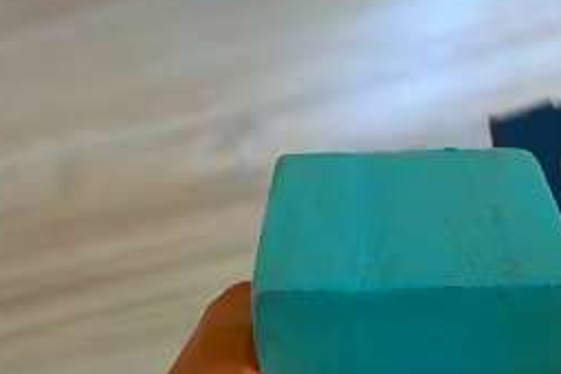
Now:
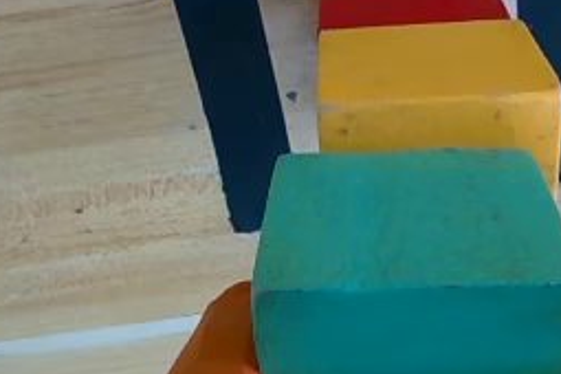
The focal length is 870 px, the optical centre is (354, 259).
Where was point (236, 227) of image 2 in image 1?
hidden
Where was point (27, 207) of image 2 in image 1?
hidden
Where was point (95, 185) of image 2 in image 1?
hidden
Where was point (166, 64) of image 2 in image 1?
hidden
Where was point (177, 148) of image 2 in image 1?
hidden
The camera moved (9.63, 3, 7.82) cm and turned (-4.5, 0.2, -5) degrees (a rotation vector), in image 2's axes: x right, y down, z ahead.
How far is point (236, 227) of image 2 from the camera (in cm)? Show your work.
Match in image 1: hidden, so can't triangulate
Depth ≈ 24.6 cm
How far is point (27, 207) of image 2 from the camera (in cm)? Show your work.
Match in image 1: hidden, so can't triangulate
Depth ≈ 24.1 cm
